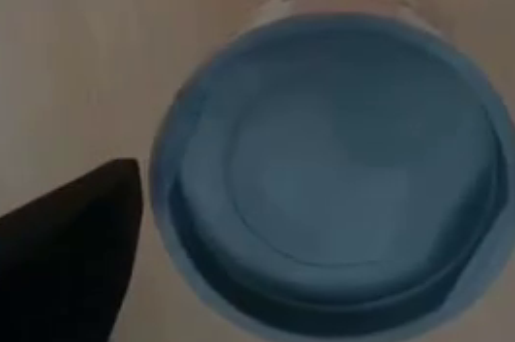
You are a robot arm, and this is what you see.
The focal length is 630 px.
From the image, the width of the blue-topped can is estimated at 65 mm.
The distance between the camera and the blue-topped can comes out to 116 mm.
